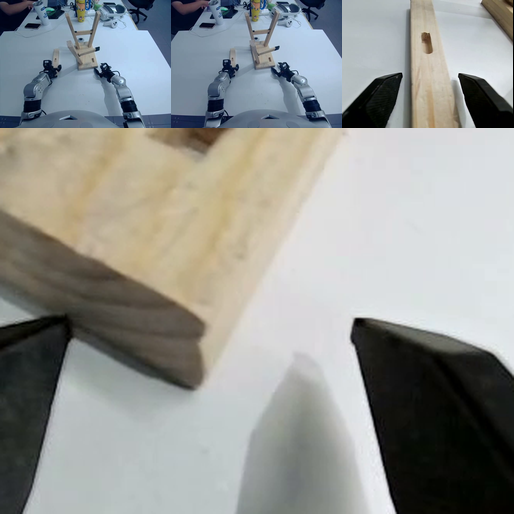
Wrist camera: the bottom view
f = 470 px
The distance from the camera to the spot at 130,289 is 0.082 m.
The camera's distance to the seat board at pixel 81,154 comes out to 0.092 m.
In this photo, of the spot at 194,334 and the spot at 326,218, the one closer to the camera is the spot at 194,334.
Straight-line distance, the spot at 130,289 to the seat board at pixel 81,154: 0.033 m.
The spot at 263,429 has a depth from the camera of 0.102 m.
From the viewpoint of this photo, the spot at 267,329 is 0.114 m away.
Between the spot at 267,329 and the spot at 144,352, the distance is 0.031 m.
